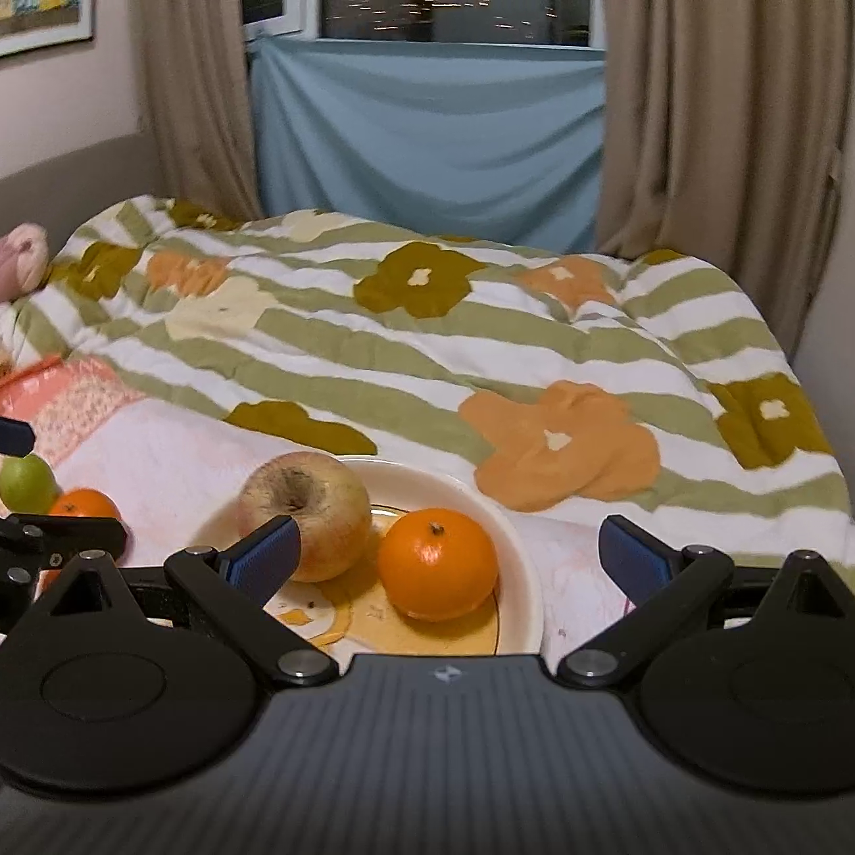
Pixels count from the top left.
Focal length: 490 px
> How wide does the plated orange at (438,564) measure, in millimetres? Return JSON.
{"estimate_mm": 61}
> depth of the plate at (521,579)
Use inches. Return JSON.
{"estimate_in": 9.4}
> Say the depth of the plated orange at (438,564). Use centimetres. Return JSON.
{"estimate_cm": 22.6}
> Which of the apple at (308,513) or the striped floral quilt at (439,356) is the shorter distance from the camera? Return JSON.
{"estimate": "apple"}
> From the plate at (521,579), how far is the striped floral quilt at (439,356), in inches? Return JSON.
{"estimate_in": 22.7}
